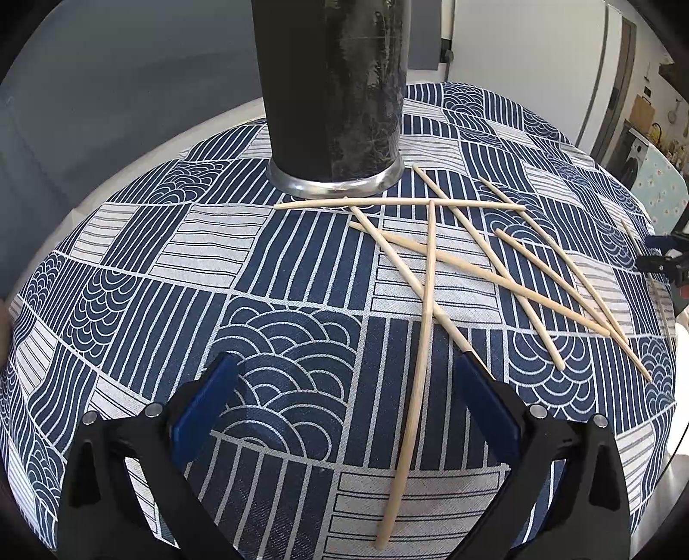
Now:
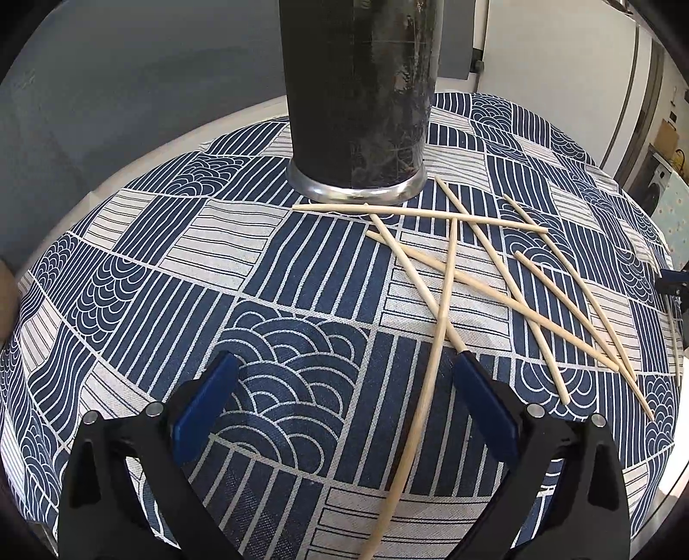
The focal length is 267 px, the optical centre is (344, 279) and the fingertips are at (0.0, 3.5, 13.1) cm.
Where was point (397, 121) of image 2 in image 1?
[372, 114]
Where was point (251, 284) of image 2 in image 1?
[242, 281]
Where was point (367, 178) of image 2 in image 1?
[346, 170]
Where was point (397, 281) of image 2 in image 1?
[384, 266]
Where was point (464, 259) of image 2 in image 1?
[447, 240]
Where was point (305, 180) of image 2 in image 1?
[286, 178]
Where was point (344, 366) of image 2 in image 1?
[340, 351]
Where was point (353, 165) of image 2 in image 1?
[332, 159]
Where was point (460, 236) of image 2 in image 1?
[440, 219]
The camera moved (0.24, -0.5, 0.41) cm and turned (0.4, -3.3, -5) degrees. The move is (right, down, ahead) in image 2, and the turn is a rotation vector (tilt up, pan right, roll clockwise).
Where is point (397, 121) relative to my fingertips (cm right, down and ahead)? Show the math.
In image 1: (372, 114)
Lens distortion: too large to triangulate
Depth ≈ 14.1 cm
Right of the camera ≈ 3.3 cm
Down from the camera ≈ -9.7 cm
From the fingertips = (right, down, depth) - fingertips = (3.3, -9.7, 14.1) - (0.0, 3.5, 13.1) = (3.3, -13.2, 1.0) cm
Between the fingers? no
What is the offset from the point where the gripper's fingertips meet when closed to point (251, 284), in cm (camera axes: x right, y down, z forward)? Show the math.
In image 1: (242, 281)
Lens distortion: small
With the camera's turn undone = (242, 281) rotated by (-0.4, 3.3, 5) degrees = (259, 275)
Disparity in y = 275 - 284 = -9 px, too small to triangulate
Depth ≈ 14.1 cm
Right of the camera ≈ -5.1 cm
Down from the camera ≈ 0.3 cm
From the fingertips = (right, down, depth) - fingertips = (-5.1, 0.3, 14.1) - (0.0, 3.5, 13.1) = (-5.1, -3.2, 1.0) cm
Between the fingers? no
